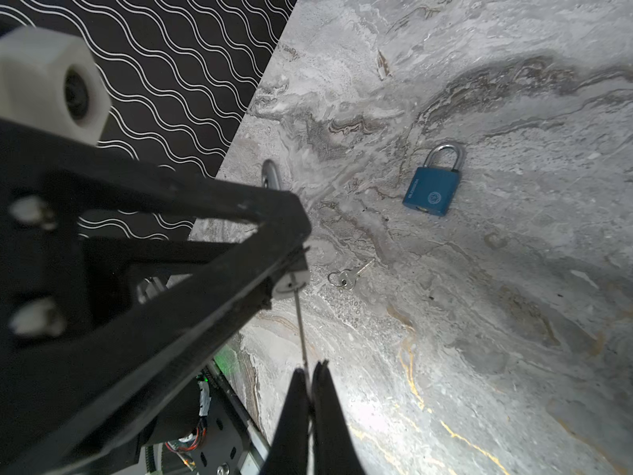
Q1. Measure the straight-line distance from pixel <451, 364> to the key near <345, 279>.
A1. 0.110 m.

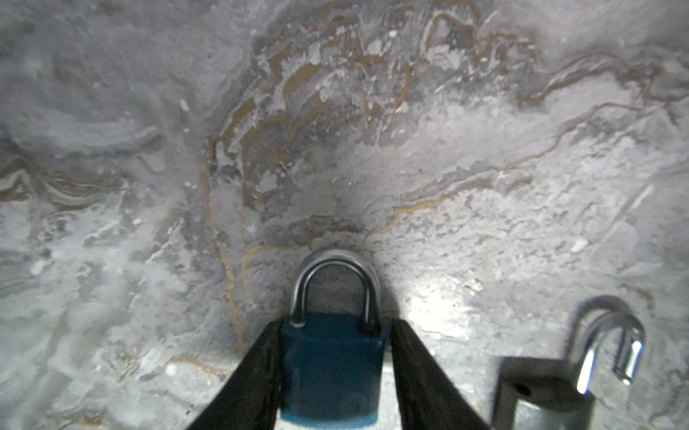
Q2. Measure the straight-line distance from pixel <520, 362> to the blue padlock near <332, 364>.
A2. 0.078 m.

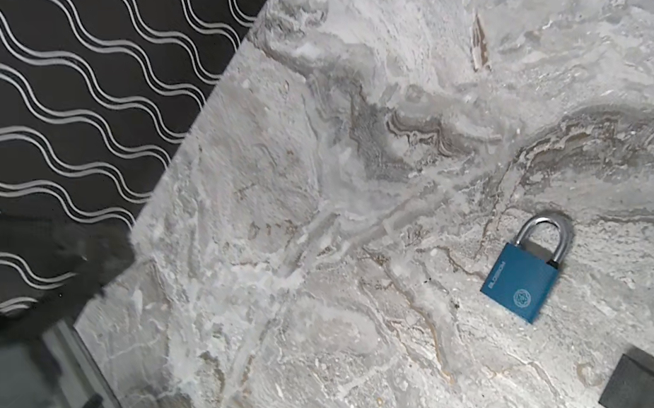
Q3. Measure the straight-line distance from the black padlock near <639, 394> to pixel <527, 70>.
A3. 0.215 m.

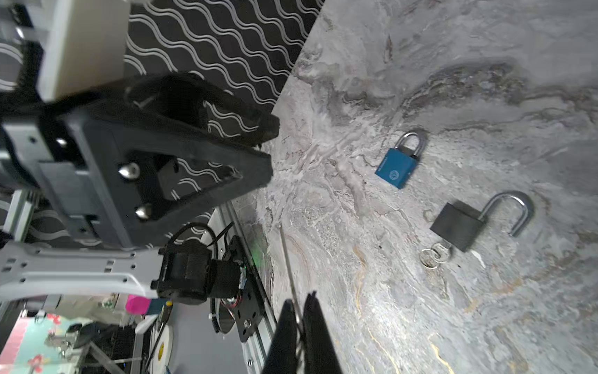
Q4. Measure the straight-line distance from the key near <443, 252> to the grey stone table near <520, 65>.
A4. 0.172 m.

